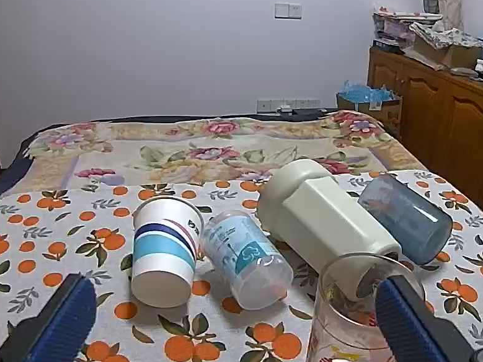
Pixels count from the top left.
Which way in the image would the striped paper cup need to slide to cover the blue tumbler, right or left?
Right
If the cream flask were nudged slightly rightward in the image, would it get farther sideways from the striped paper cup?
Yes
Which way does the blue tumbler slide in the picture if it's pulled away from the cream flask, left or right?
Right
